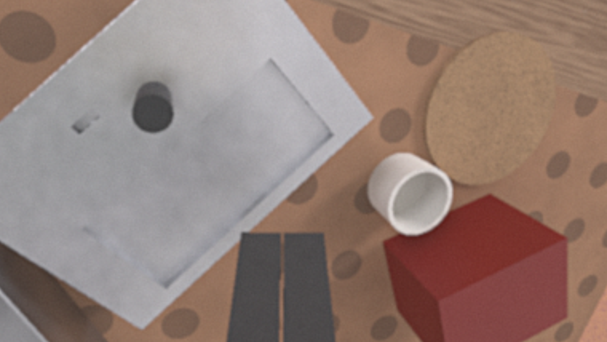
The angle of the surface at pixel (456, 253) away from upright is 0°.
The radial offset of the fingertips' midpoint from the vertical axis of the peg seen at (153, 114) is 6 centimeters.
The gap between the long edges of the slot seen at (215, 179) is 5 centimeters.
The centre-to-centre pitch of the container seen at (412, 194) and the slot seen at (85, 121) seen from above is 17 centimeters.
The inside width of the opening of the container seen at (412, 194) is 4 centimeters.
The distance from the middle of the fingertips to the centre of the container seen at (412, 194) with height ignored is 10 centimeters.
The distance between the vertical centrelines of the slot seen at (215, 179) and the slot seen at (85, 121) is 6 centimeters.
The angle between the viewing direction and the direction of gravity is 29°.
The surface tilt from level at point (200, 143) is 0°.
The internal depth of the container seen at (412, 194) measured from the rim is 2 centimeters.
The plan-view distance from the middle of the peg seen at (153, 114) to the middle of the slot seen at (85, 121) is 3 centimeters.
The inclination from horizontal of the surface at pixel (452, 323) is 0°.
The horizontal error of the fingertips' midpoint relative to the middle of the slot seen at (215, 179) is 2 centimeters.
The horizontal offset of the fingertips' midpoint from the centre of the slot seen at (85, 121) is 7 centimeters.
